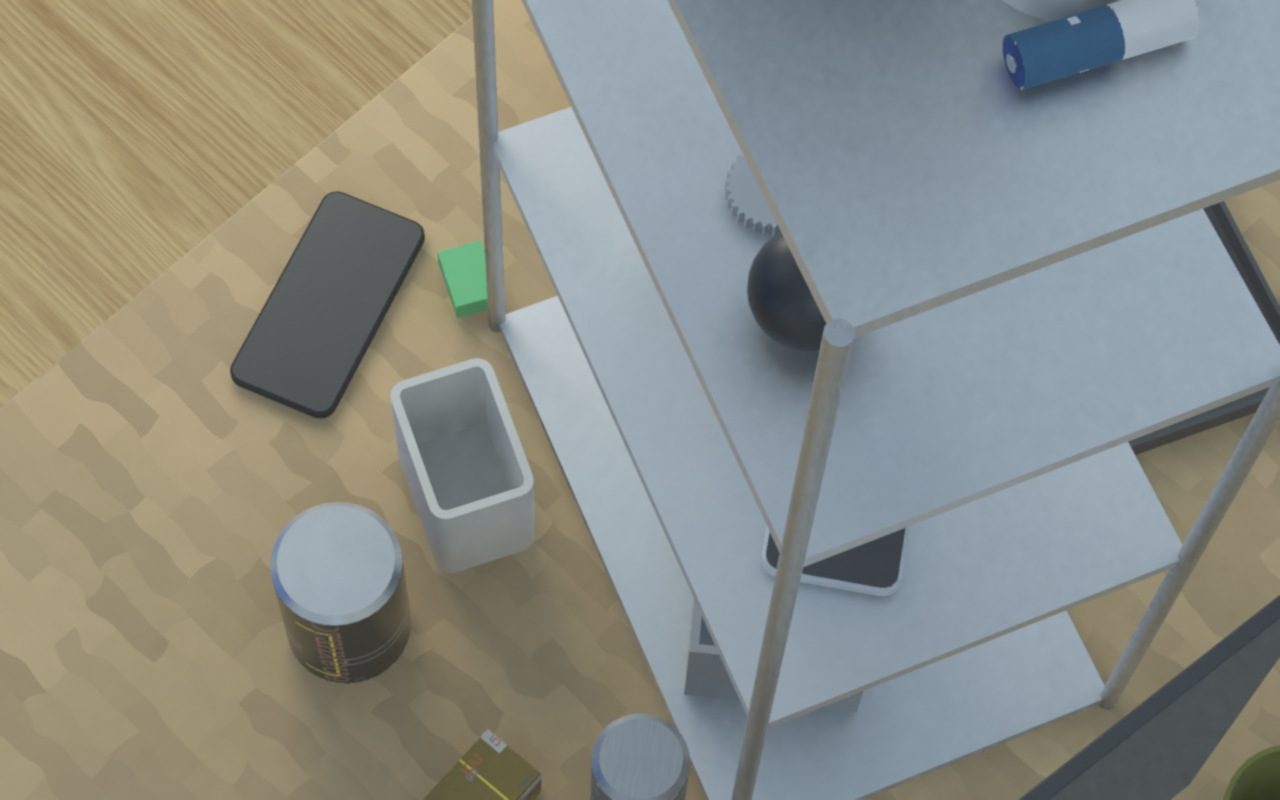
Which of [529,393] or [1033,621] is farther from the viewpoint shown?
[529,393]

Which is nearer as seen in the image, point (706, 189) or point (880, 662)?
point (706, 189)

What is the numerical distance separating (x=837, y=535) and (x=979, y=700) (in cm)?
47.9

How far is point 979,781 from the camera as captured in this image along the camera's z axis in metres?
1.64

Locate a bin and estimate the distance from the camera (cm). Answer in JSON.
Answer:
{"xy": [464, 465], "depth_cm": 171.5}

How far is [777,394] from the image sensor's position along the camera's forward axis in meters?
1.23

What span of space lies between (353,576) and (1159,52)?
2.211 feet

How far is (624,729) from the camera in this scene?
1.51 m

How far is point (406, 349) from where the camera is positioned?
5.741 ft

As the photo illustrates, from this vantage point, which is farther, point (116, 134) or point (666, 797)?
point (116, 134)

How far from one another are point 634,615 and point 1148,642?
0.31 metres

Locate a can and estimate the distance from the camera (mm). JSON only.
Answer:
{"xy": [342, 592], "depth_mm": 1565}

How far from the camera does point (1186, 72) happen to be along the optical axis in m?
1.04

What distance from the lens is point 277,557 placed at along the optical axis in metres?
1.57

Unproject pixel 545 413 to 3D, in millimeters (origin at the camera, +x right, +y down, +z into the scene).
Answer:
(-58, 8, 1724)

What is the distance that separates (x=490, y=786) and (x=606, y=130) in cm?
47.1

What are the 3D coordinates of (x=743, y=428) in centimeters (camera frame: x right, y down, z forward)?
(4.5, 1.2, 122.4)

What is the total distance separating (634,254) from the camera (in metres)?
1.51

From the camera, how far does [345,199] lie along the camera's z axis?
178.3 centimetres
